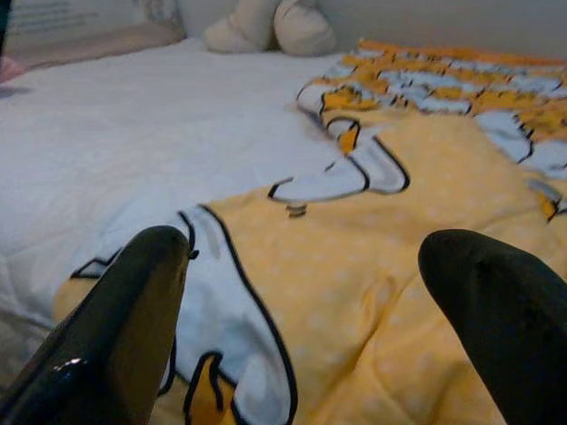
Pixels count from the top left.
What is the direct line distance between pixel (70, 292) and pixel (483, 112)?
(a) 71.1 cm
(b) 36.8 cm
a
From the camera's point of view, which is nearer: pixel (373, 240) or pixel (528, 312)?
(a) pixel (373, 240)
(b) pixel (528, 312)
b
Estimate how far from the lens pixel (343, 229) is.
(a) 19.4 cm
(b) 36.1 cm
b
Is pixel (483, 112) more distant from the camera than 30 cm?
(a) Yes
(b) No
a
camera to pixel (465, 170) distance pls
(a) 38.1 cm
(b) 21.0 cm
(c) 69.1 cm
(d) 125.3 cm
a
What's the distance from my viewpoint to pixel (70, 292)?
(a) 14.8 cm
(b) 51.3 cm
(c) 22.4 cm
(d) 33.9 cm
d
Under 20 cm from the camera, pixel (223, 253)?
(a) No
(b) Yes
a
